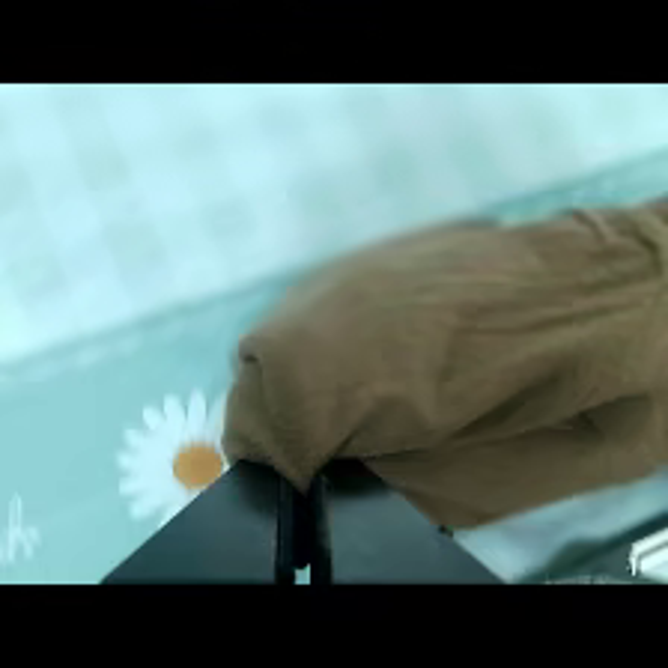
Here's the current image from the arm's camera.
What depth would a depth sensor at the camera report for the spot at [135, 153], in millimetres?
Answer:
597
Need depth of the spot at [105, 195] from the camera. [millimetres]
Answer:
583
Find the distance between the spot at [144, 386] and the spot at [287, 243]. [millimetres]
Answer:
166
Which one's nearer, the spot at [144, 386] or the spot at [493, 195]?
Answer:
spot at [144, 386]
how about the spot at [287, 243], is it farther than 900 mm from the camera
Answer:
nope
